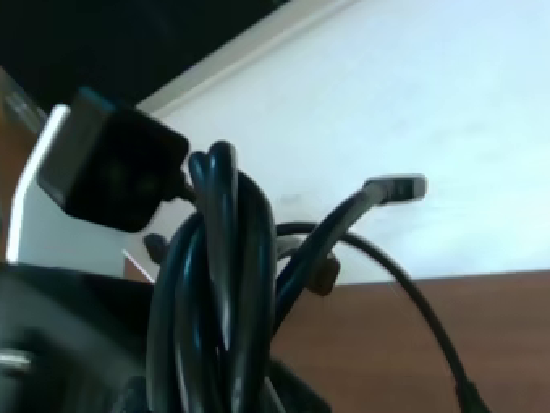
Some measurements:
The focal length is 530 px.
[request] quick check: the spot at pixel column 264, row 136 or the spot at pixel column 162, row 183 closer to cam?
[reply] the spot at pixel column 162, row 183
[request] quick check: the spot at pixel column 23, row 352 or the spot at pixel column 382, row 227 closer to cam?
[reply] the spot at pixel column 23, row 352
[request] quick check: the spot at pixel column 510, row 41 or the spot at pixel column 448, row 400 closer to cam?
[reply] the spot at pixel column 510, row 41
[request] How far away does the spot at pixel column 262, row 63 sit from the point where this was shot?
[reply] 614 mm
